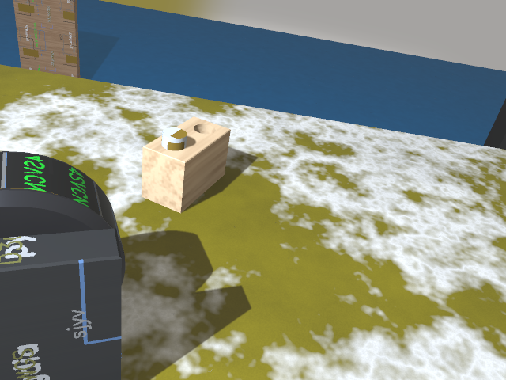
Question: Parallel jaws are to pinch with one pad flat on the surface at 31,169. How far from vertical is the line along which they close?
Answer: 17 deg

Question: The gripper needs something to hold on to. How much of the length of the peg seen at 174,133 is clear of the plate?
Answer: 0.9 cm

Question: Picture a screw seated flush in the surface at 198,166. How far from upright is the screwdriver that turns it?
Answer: 90 deg

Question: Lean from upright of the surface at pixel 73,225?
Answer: 0 deg

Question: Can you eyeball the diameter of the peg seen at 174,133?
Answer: 1.6 cm

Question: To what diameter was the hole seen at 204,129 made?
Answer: 1.6 cm

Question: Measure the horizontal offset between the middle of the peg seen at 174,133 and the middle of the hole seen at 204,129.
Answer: 3.4 cm

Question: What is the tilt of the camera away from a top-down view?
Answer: 58 deg

